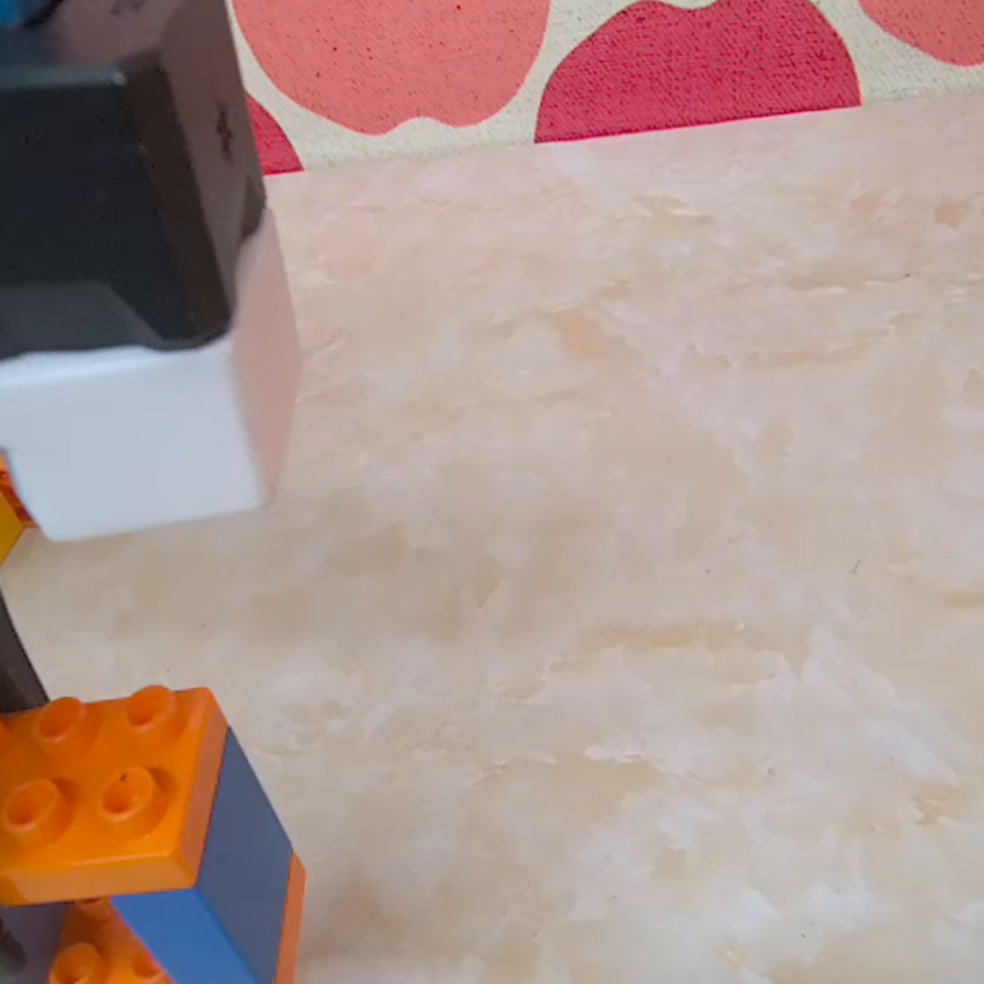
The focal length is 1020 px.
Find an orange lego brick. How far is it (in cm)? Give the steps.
Location: (69, 794)
Endpoints: (39, 709), (64, 898)
Apparent size = √((64 − 39)² + (898 − 709)²) = 191 px
Real size ≈ 3.0 cm
Distance from the camera = focal length × real size ÷ apparent size = 1020 × 3.0 ÷ 191 = 16.0 cm
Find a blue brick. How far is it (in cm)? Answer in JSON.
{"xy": [210, 928], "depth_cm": 17.1}
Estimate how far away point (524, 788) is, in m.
0.313
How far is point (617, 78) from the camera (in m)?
0.591
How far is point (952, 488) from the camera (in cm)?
35.9
